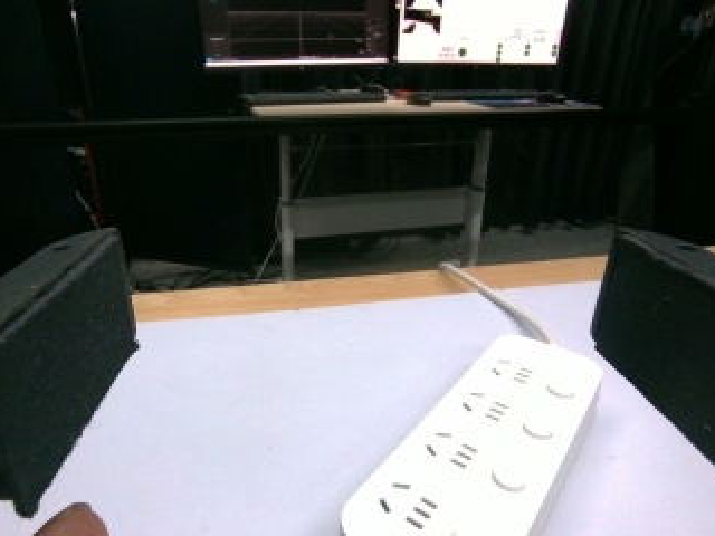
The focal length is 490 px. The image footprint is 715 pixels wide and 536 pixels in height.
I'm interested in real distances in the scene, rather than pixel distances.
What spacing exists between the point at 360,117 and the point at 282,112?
277mm

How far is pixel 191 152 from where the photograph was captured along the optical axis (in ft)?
6.172

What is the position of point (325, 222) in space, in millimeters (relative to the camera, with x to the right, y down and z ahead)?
(-130, -180, 1904)

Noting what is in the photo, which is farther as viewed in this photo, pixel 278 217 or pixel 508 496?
pixel 278 217

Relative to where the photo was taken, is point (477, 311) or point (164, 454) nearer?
point (164, 454)

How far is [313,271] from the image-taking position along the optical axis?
88.21 inches

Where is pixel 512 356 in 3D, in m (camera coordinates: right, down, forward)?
(0.102, 0.058, 0.327)

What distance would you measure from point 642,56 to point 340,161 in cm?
150.7

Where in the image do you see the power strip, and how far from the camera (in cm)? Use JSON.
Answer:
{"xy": [479, 441], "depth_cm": 25.4}

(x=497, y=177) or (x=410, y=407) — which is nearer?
(x=410, y=407)

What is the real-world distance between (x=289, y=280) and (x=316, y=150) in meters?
0.738

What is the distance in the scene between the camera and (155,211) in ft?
6.458

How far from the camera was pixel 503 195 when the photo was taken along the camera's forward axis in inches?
108.34

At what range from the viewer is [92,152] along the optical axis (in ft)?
6.013

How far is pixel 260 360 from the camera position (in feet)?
1.195

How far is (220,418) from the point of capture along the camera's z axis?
0.998ft

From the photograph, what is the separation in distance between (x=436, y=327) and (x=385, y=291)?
0.302 feet

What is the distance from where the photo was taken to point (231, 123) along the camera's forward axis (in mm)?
1024
